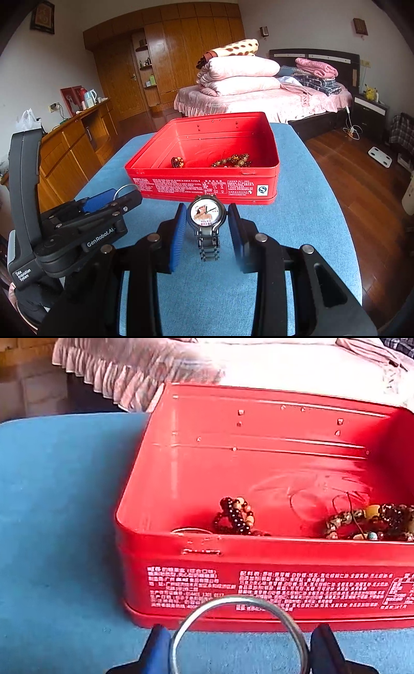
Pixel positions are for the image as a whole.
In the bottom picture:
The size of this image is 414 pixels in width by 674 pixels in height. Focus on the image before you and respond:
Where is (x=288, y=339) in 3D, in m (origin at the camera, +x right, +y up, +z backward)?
(0.272, 0.588, -1.227)

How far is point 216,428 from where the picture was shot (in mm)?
379

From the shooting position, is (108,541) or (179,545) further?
(108,541)

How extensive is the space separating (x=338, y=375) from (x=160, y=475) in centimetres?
101.6

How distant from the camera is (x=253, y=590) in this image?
0.606 feet

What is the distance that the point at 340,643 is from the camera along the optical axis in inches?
7.81

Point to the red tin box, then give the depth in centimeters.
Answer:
[303,590], 18.5 centimeters

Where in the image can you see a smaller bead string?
(235,516)

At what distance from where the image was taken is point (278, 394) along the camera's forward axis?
35.5cm

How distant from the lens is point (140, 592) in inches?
7.46

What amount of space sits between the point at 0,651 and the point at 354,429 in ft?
1.21

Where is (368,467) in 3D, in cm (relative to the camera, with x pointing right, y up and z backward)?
(17.0, 4.3, -37.8)

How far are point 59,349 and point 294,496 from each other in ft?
7.46

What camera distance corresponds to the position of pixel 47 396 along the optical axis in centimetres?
229.9

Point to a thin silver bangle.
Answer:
[241, 604]

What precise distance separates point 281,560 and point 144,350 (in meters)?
1.21

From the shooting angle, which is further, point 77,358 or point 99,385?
point 77,358

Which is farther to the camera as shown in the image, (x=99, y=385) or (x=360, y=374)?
(x=99, y=385)

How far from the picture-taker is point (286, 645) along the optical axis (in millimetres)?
197

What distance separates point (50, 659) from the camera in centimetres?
18.2
